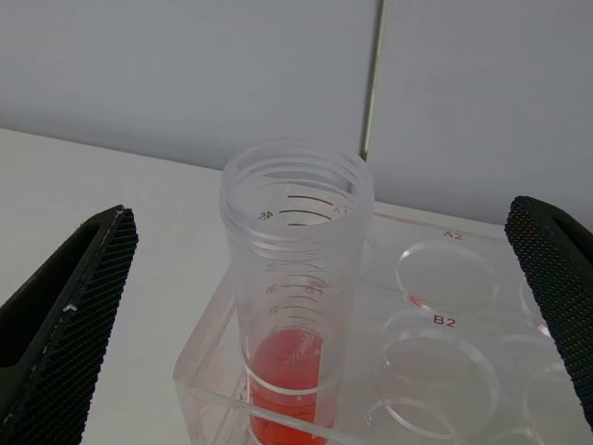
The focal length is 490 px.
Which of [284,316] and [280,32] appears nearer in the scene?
[284,316]

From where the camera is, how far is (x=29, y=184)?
0.971 feet

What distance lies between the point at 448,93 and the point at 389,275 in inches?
3.82

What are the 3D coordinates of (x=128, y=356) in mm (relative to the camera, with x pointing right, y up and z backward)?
(-72, -57, -206)

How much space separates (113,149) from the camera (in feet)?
1.126

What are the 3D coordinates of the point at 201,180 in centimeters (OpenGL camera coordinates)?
(-5.8, 2.5, -30.1)

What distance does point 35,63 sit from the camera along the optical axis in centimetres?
31.4

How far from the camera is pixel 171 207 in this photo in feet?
0.919

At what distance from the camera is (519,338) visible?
205 mm

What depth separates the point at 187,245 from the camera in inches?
10.15

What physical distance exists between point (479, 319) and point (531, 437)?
52 mm

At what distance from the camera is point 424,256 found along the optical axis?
9.59 inches

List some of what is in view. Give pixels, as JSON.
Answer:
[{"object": "red test tube", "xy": [291, 300]}]

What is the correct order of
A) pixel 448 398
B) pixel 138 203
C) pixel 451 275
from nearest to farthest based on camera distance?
pixel 448 398, pixel 451 275, pixel 138 203

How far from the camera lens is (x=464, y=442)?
172 millimetres

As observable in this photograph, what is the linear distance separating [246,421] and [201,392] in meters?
0.057

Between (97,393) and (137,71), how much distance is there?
190 mm

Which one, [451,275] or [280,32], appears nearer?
[451,275]
